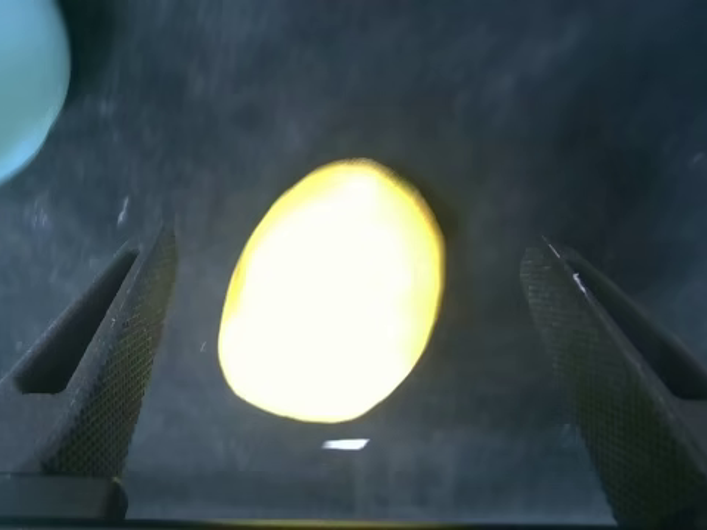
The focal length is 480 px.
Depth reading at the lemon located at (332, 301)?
Estimated at 0.125 meters.
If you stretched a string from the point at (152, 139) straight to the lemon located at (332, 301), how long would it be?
Looks like 0.076 meters.
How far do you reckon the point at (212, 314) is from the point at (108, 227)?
I'd say 0.048 meters.
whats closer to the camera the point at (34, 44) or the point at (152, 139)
The point at (34, 44), I think.
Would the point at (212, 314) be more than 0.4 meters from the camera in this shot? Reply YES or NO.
NO
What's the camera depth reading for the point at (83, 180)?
Approximately 0.147 meters.
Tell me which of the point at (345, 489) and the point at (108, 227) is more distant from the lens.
the point at (345, 489)
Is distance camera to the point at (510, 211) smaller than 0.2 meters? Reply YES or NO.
YES
